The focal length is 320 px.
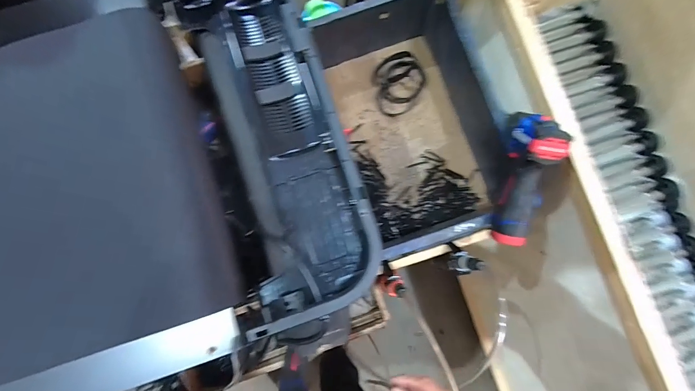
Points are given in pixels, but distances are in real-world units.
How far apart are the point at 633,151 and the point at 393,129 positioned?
0.713m

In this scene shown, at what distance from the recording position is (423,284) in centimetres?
129.3

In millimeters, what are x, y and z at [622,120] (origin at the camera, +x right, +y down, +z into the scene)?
(784, -213, 905)

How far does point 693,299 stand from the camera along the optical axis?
2.942 ft

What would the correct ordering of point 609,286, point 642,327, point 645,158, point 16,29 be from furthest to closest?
point 645,158 > point 609,286 > point 642,327 > point 16,29

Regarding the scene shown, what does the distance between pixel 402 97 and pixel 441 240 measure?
0.362 m

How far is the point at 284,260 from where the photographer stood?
41.7 cm

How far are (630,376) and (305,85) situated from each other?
0.705 meters

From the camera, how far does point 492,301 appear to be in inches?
36.27

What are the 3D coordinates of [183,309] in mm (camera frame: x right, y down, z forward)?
(-205, 143, 398)

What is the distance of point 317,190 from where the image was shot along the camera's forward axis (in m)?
0.429

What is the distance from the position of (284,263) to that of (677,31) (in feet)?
3.904

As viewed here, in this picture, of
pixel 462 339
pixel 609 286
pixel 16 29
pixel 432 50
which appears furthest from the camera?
pixel 462 339

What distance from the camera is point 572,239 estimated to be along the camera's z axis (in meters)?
0.584

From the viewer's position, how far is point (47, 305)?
2.308 feet

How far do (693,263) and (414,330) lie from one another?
0.860 meters

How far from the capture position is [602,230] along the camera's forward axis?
1.542 ft

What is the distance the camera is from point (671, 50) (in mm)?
878

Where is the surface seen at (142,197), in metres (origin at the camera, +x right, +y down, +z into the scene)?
(-0.537, 0.005, 0.830)

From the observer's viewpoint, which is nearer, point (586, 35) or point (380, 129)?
point (380, 129)

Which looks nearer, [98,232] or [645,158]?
[98,232]

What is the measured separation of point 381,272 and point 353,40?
1.764 ft

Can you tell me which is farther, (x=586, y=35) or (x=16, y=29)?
(x=586, y=35)
